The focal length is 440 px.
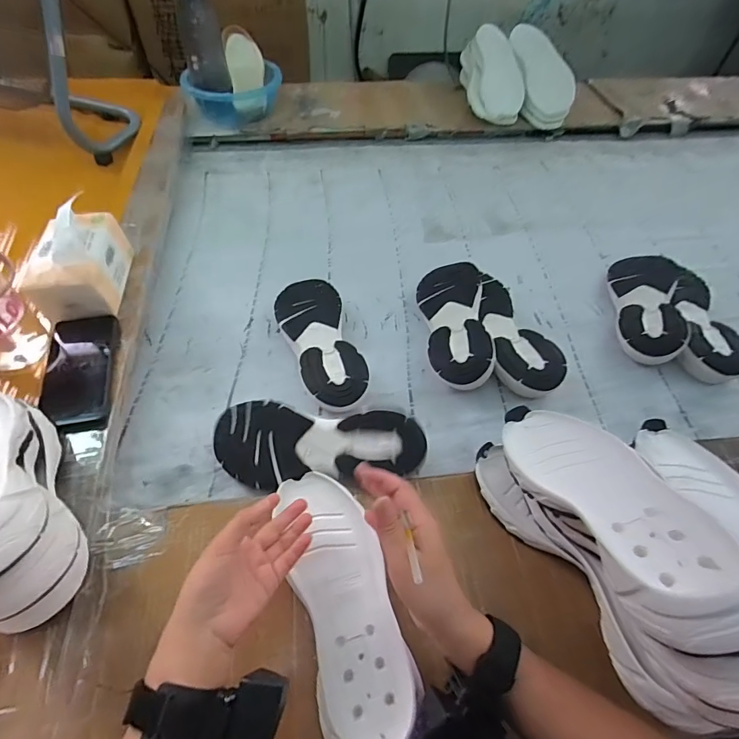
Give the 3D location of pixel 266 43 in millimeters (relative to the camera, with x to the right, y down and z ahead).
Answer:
(-410, -1303, 1748)

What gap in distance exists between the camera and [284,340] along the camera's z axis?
2.215ft

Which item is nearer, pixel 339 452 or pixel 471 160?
pixel 339 452

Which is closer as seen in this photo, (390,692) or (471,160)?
(390,692)

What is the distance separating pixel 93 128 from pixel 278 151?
38.6 cm

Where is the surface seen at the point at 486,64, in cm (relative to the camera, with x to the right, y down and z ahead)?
(28.5, -74.4, 106.6)

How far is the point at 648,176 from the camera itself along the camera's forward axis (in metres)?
1.007

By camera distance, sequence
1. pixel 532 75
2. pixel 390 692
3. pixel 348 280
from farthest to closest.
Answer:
pixel 532 75, pixel 348 280, pixel 390 692

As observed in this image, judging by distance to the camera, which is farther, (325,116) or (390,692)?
(325,116)

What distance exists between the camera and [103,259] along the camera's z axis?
0.591 m

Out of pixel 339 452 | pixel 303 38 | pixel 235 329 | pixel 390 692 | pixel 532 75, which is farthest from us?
pixel 303 38

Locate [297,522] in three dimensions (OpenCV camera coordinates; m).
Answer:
(-0.071, 0.151, 0.432)

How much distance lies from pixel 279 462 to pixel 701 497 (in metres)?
0.457

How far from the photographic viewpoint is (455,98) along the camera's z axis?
1131 mm

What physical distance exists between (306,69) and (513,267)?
156.1cm

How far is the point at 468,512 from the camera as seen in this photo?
49.8 centimetres

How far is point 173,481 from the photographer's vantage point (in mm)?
533

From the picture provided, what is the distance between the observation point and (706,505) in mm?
449

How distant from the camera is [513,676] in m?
0.317

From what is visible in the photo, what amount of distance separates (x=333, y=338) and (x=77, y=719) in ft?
1.552

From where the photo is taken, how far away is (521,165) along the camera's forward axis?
1038 mm

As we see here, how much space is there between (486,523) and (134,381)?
1.671 feet

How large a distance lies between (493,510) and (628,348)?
1.204 ft
